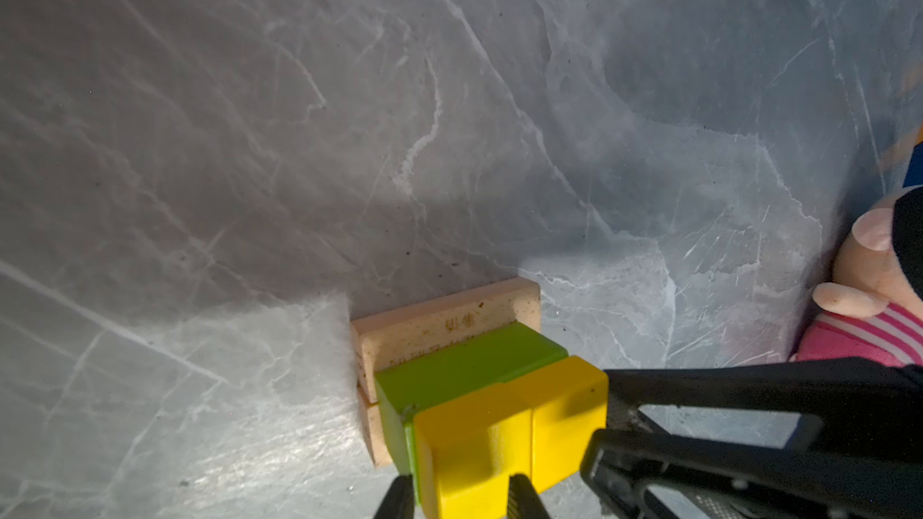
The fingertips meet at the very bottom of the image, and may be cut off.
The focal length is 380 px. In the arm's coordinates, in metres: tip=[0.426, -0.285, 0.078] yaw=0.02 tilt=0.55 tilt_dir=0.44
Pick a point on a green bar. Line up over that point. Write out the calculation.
Green bar: at (462, 363)
Going straight down, the gripper lands at: (454, 495)
Error right in the picture ≈ 0.019 m
Error up in the picture ≈ 0.017 m
Picture right, in the arm's axes = (cos(yaw), sin(yaw)) = (cos(0.02), sin(0.02)) = (1.000, 0.020)
Picture up, in the arm's axes = (-sin(yaw), cos(yaw)) = (-0.020, 1.000)
Move = error right * picture right + error up * picture up = 0.019 * (1.000, 0.020) + 0.017 * (-0.020, 1.000) = (0.019, 0.017) m
Goal = tip + move = (0.426, -0.285) + (0.019, 0.017) = (0.445, -0.268) m
Distance to move = sqrt(0.019^2 + 0.017^2) = 0.025 m
Lined up already (within 0.02 m)? 0.025 >= 0.02, so no
